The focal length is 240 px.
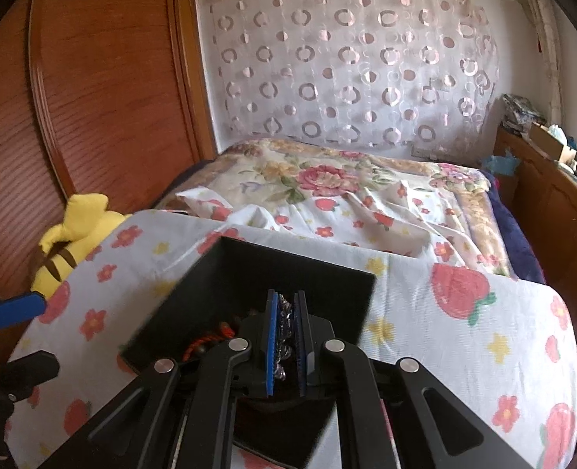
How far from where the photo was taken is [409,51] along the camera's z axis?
1.17 meters

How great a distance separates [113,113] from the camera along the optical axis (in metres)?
0.62

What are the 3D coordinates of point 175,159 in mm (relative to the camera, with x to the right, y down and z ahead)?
(-539, -363, 1021)

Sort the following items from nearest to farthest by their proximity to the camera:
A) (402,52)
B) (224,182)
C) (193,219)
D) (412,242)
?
(193,219), (412,242), (224,182), (402,52)

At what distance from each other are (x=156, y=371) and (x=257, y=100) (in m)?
2.08

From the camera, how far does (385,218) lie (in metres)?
0.68

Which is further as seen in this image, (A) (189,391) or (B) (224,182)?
(B) (224,182)

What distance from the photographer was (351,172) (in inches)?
39.53

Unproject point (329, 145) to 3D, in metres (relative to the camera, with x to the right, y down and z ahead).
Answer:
(0.336, -0.737, 1.868)

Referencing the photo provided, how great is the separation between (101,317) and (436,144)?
6.827 feet

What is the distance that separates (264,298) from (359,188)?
773mm

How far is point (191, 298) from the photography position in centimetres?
16.7

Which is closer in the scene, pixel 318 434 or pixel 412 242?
pixel 318 434

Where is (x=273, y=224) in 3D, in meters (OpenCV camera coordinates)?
(-0.040, -0.027, 0.624)

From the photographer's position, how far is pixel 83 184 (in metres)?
0.57

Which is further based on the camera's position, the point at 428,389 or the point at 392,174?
the point at 392,174

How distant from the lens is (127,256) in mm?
272

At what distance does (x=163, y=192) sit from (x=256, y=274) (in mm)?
973

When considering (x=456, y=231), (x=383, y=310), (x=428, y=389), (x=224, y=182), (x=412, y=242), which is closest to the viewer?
(x=428, y=389)

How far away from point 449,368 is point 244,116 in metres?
2.15

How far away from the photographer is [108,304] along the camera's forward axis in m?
0.21

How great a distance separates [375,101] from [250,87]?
1.01 m

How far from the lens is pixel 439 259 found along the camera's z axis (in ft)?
1.49
